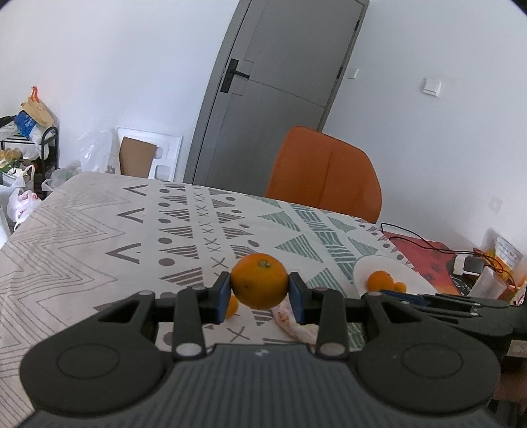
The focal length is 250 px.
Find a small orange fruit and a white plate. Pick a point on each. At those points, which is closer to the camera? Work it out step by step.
Small orange fruit: pixel (259, 278), depth ≈ 13.3 cm
White plate: pixel (366, 265), depth ≈ 35.5 cm
Compare the depths: 13.3 < 35.5
Closer: small orange fruit
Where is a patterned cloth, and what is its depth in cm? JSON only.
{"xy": [107, 238], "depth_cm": 26.3}
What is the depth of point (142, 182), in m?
0.414
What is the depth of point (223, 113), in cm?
150.4
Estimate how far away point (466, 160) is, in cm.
71.9
